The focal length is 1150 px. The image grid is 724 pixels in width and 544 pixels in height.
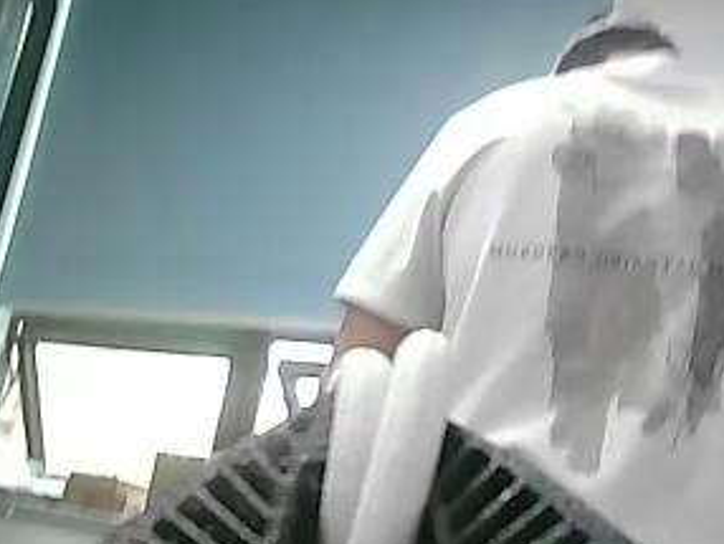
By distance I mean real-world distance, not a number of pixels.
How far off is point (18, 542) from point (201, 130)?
1.077 m

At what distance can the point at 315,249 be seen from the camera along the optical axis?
2650 millimetres

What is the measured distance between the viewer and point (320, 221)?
2671 mm

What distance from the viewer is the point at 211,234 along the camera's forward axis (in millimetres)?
2832

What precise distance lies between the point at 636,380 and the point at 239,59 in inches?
92.32

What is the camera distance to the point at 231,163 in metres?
2.876

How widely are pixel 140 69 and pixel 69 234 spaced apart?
488mm

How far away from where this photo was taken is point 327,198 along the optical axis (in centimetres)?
268.5

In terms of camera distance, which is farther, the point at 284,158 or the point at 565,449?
the point at 284,158

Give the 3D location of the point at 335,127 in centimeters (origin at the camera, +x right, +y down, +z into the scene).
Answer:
(-6.4, -34.6, 274.2)

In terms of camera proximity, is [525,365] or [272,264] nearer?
[525,365]

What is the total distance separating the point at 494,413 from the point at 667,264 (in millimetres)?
162

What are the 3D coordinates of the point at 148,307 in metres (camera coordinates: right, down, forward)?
(-0.522, 0.086, 2.866)

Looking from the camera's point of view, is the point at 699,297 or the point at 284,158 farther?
the point at 284,158

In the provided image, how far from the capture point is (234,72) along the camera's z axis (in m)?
2.979

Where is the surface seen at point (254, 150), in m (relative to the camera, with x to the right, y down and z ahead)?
(-0.266, -0.302, 2.853)

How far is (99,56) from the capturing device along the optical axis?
129.22 inches

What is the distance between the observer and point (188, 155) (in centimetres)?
296.1

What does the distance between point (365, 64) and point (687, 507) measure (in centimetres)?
210.6

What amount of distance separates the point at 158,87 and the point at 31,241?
0.541 meters

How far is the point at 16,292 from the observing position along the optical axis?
314.3 cm
